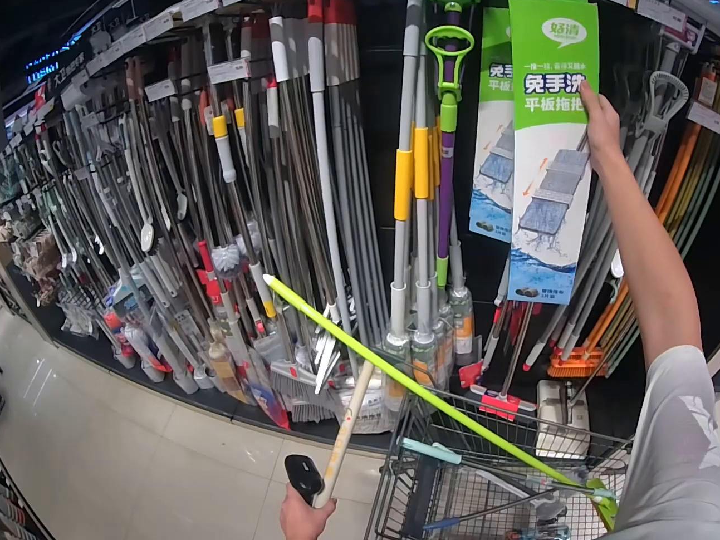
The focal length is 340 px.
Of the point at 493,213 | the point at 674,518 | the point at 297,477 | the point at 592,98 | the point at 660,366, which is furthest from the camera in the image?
the point at 493,213

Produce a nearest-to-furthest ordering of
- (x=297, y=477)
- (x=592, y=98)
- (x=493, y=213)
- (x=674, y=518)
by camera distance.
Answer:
(x=674, y=518)
(x=592, y=98)
(x=297, y=477)
(x=493, y=213)

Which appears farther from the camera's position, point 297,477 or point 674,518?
point 297,477

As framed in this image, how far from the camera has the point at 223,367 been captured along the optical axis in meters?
1.323

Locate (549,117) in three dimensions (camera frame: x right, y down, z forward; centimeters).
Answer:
(26.4, -23.3, 41.0)

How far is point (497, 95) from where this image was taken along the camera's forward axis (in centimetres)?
58.8

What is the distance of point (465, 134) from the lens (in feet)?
2.268

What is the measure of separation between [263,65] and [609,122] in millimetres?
755

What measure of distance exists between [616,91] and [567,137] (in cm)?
42.8

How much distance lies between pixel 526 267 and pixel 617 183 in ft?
0.833

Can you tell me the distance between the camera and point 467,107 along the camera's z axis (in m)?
0.642

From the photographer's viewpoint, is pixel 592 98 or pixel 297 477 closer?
pixel 592 98

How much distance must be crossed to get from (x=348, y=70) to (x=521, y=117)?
47.0 centimetres

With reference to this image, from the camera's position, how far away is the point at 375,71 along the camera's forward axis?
0.824 metres

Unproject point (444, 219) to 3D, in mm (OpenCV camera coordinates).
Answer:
(202, -124, 811)

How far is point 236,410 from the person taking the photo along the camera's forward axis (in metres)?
1.626

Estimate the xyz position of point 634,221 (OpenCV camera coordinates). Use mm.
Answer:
(331, -70, 319)

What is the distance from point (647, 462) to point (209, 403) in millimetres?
1943

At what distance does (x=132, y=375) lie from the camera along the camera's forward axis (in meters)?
1.920

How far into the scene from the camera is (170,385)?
71.27 inches

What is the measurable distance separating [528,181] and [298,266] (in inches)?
28.90

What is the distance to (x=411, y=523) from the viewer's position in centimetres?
67.2
